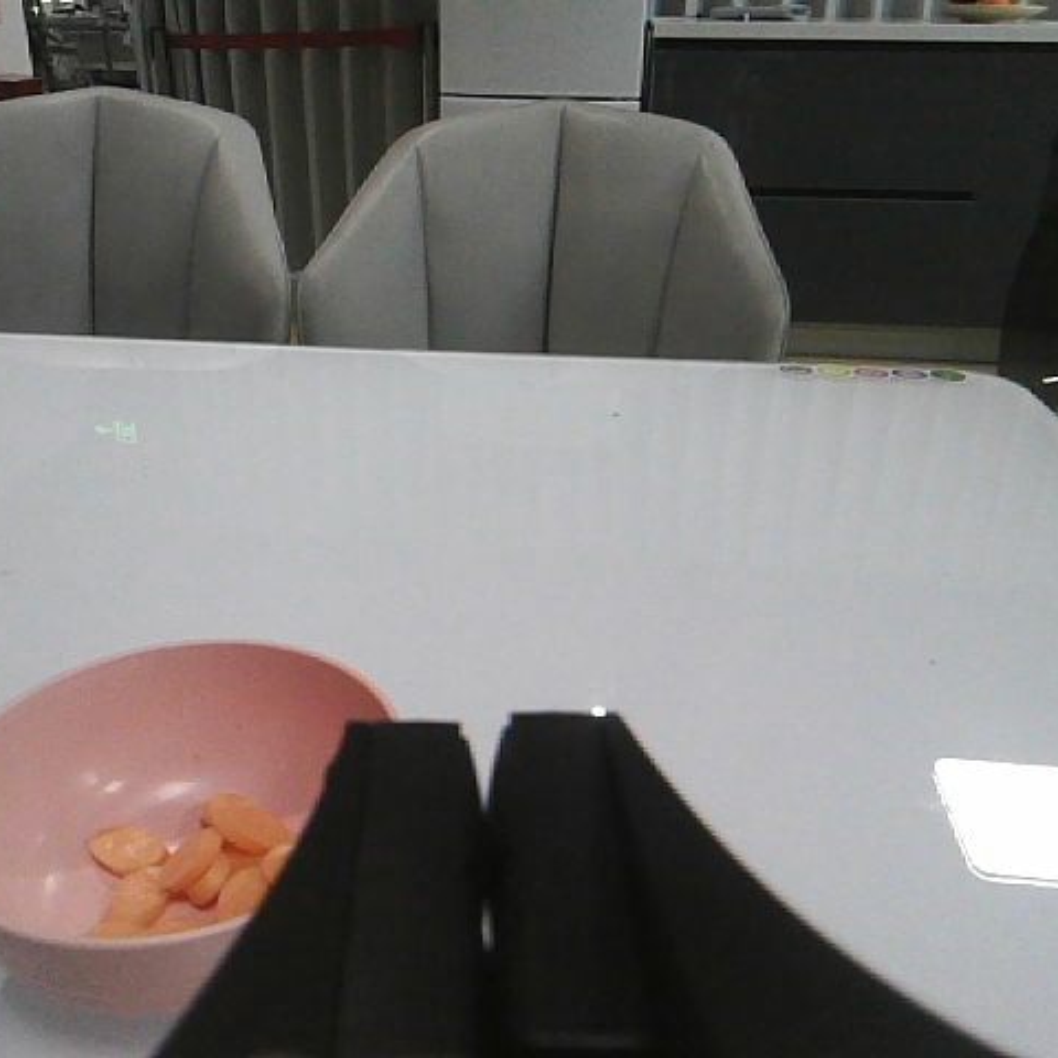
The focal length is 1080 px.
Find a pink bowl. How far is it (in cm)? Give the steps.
Position in the image: (144, 732)
Edge pixels: (9, 968), (237, 641)
Apparent size = sqrt((237 - 9)^2 + (968 - 641)^2) = 399 px
Real size: about 12.6 cm
Depth = focal length * real size / apparent size = 1080 * 12.6 / 399 = 34.1 cm
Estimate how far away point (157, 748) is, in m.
0.377
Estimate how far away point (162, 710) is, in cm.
37.5
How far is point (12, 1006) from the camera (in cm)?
31.2
